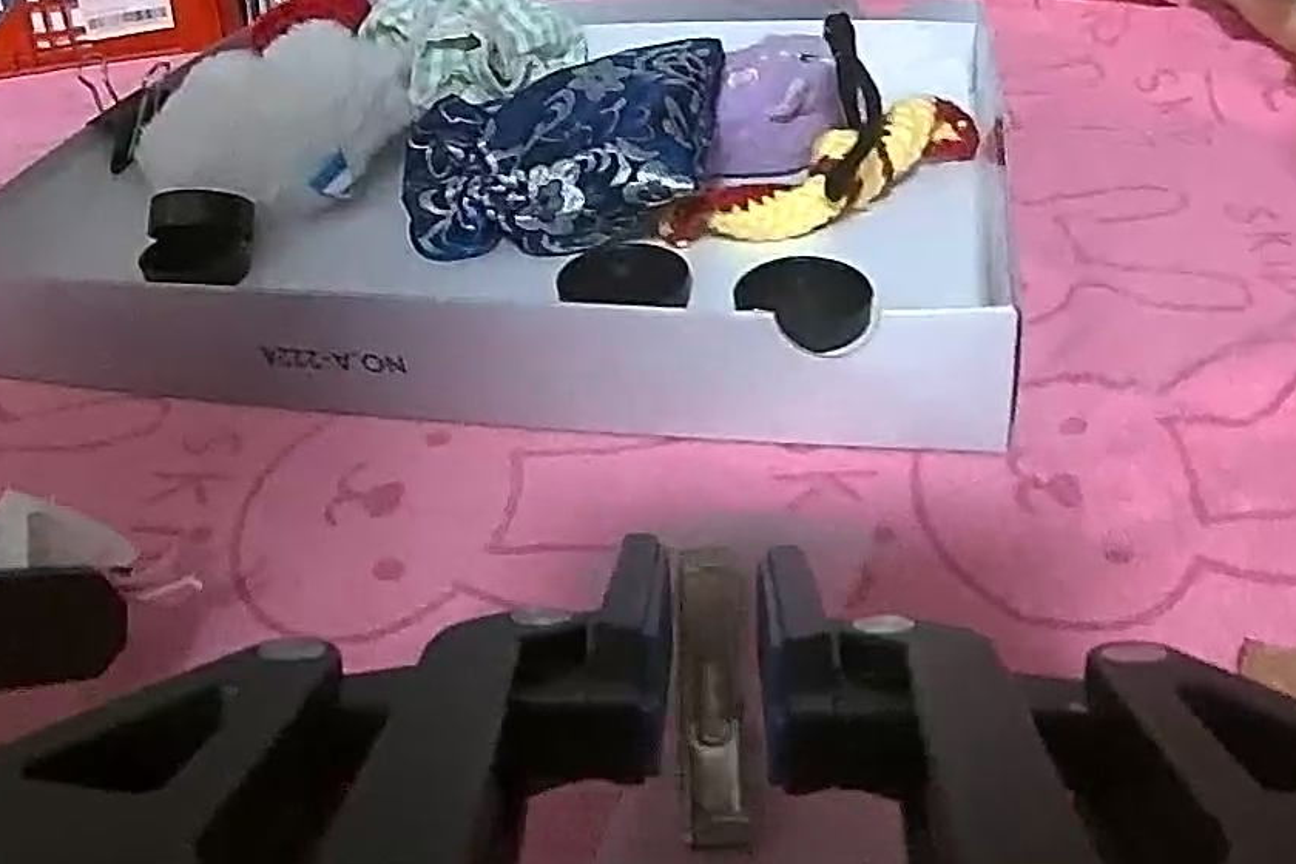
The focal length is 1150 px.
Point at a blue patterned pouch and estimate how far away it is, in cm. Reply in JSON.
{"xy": [556, 168], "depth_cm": 29.9}
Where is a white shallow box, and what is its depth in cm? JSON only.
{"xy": [33, 287], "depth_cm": 26.3}
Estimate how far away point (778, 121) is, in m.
0.328
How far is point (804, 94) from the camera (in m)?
0.329
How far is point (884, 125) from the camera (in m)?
0.335
